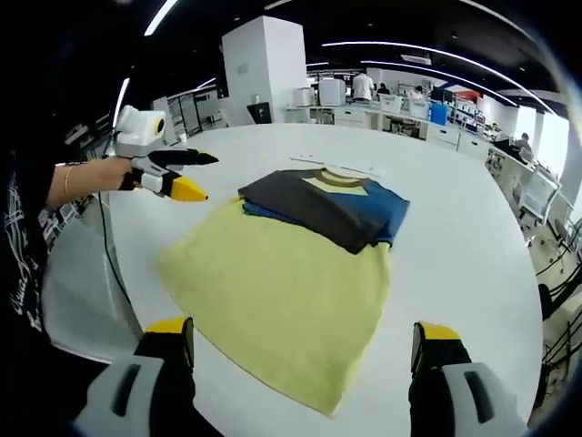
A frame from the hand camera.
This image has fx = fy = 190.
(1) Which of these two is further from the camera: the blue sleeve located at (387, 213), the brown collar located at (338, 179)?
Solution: The brown collar is the farther one.
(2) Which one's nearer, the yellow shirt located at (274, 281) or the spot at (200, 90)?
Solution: The yellow shirt located at (274, 281) is nearer.
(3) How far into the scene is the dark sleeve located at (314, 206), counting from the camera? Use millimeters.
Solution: Depth: 357 millimeters.
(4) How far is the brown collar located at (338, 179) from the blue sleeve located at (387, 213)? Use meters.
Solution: Approximately 0.166 meters.
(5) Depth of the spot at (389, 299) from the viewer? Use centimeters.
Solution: I'd estimate 20.5 centimeters.
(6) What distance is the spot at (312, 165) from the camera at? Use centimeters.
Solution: Close to 52.6 centimeters.
